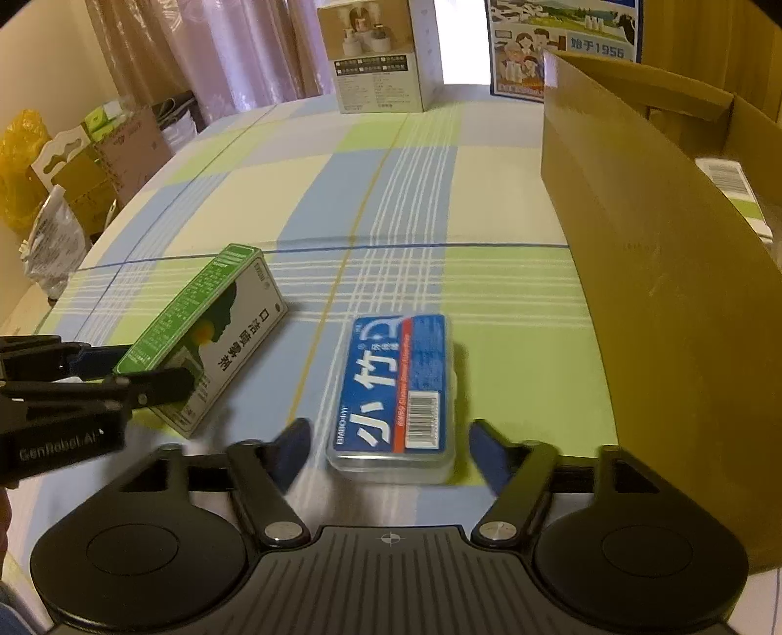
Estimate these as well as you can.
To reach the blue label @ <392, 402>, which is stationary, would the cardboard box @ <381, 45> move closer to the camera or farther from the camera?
closer
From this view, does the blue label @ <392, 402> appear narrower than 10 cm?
yes
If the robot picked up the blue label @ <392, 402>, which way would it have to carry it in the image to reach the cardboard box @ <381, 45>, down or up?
up
